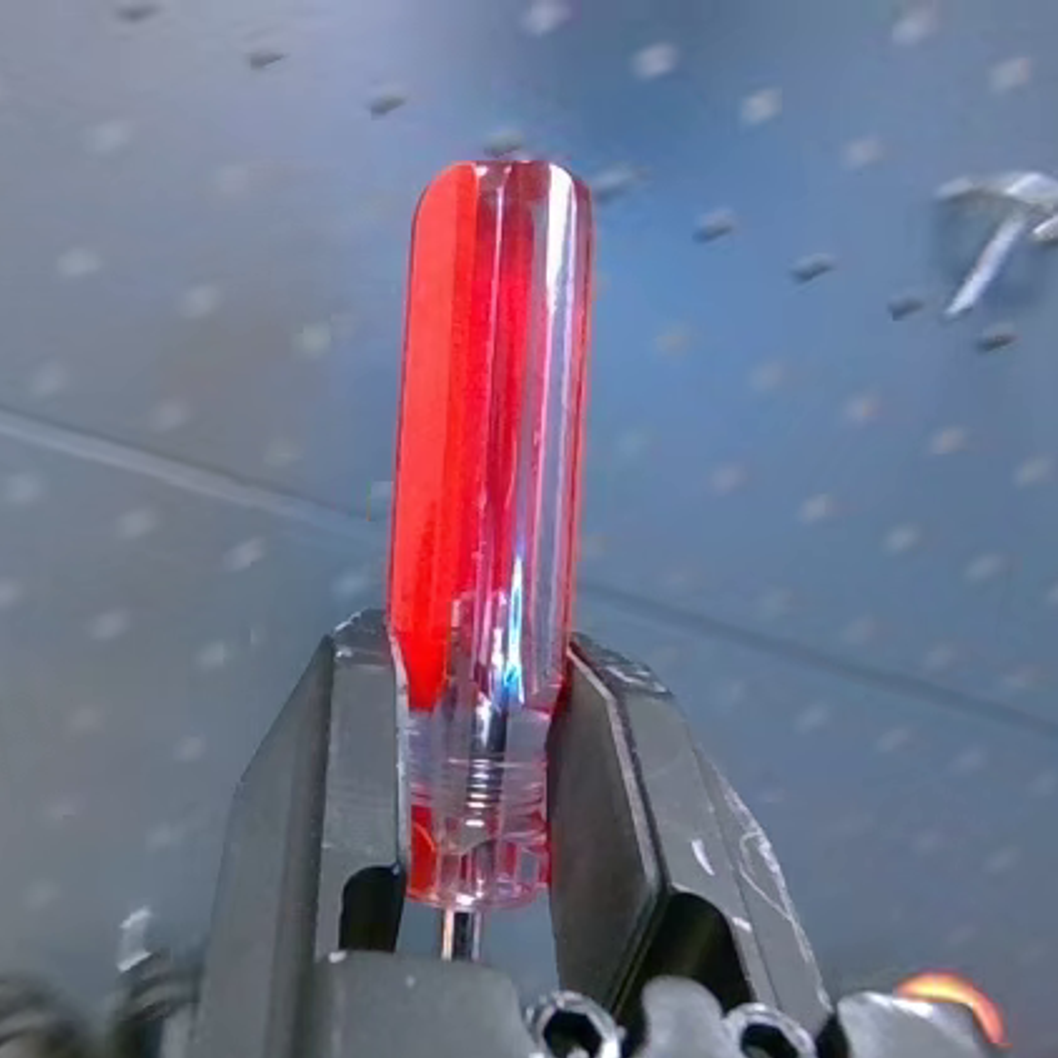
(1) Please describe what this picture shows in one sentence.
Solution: A dark metal gripper holds a screwdriver by its red and clear handle in front of a bluish-grey, spotted surface.
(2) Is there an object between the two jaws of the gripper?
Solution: Yes, there is an object between the jaws.
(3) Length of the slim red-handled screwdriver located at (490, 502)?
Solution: about 8.8 cm
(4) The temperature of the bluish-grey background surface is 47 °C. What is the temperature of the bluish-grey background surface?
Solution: It is 47 °C.
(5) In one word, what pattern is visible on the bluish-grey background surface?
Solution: Spotted
